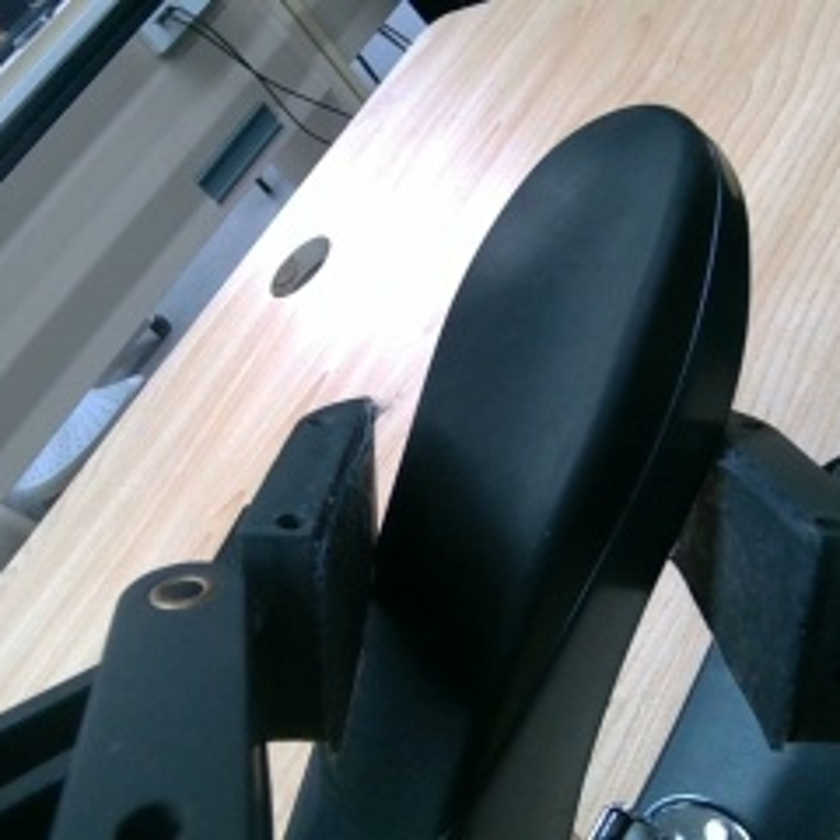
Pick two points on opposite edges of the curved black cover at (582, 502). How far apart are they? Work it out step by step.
Physical size ≈ 3.4 cm
Endpoints: (409, 450), (677, 531)
Size in the image = √((677 − 409)² + (531 − 450)²) = 280 px
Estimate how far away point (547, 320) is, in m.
0.09
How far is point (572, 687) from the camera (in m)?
0.09
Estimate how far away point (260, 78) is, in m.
1.45
